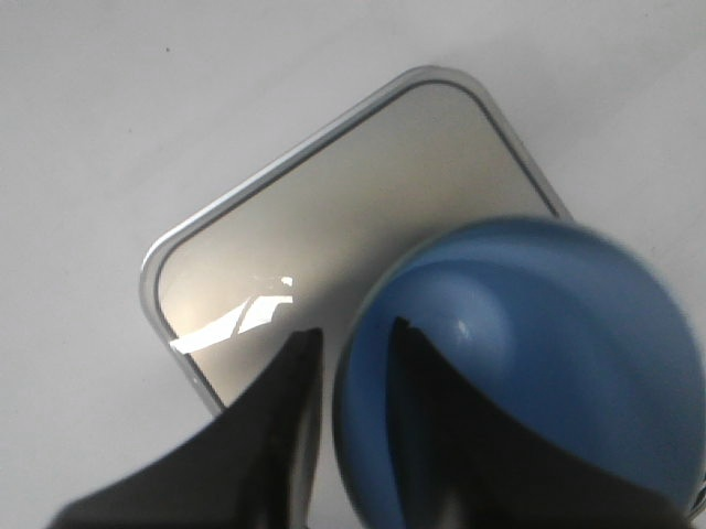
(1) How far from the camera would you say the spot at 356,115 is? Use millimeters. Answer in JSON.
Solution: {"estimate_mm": 194}
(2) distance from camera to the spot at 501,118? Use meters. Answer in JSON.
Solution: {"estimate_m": 0.219}
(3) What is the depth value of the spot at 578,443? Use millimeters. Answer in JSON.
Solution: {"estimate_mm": 139}
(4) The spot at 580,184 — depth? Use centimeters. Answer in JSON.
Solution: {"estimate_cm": 23.0}
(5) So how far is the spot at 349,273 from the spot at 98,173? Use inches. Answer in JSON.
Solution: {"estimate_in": 4.3}
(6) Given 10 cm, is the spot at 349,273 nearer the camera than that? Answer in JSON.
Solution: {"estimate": false}
